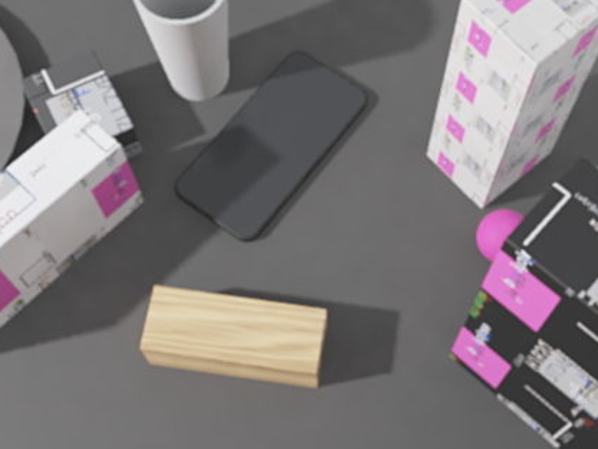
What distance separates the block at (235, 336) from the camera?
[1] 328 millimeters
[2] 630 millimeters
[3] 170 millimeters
[2]
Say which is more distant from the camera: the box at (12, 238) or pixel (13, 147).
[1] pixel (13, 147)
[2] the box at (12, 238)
[1]
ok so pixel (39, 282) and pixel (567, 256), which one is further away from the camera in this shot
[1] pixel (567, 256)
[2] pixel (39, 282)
[2]
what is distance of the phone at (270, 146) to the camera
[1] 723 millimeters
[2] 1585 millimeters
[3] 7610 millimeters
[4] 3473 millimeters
[1]
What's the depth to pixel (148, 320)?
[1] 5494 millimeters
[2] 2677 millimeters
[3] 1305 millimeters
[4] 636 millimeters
[4]
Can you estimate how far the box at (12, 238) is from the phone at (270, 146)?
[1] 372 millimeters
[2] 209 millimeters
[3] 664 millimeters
[2]
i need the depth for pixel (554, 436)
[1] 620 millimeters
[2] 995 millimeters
[1]
